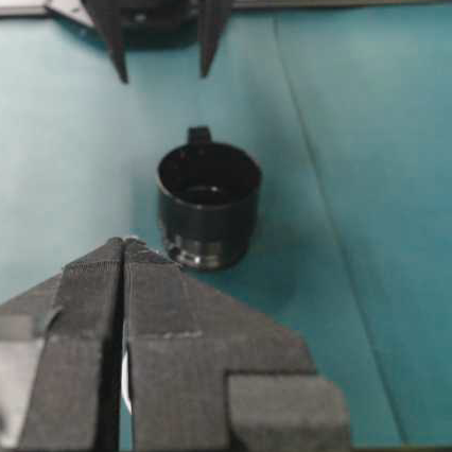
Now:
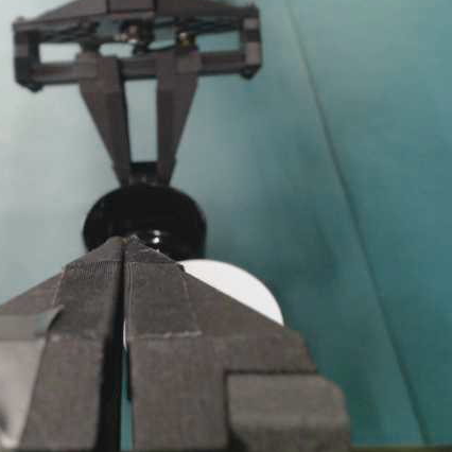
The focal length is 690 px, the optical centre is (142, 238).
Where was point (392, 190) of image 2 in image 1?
[388, 246]
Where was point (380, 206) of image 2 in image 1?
[376, 262]
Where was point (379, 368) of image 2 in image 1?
[377, 424]
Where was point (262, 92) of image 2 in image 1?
[260, 150]
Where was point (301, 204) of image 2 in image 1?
[299, 259]
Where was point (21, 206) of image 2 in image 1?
[22, 258]
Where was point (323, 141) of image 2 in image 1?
[319, 198]
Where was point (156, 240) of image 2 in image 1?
hidden
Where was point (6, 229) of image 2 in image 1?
[7, 281]
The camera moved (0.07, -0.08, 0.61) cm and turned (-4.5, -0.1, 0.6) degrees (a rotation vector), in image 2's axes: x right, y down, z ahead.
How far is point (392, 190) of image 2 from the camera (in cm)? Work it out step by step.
Same point in image 1: (388, 246)
Lens distortion: small
Corrected for the turn = (388, 246) rotated by (4.5, 0.1, -0.6) degrees = (390, 189)
Disparity in x = 390 − 392 = -2 px, too small to triangulate
Depth by eye ≈ 49.4 cm
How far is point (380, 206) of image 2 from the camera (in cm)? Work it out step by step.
Same point in image 1: (376, 262)
Lens distortion: small
Corrected for the turn = (376, 262) rotated by (4.5, 0.1, -0.6) degrees = (377, 205)
Disparity in x = 377 − 380 = -3 px, too small to triangulate
Depth by eye ≈ 48.4 cm
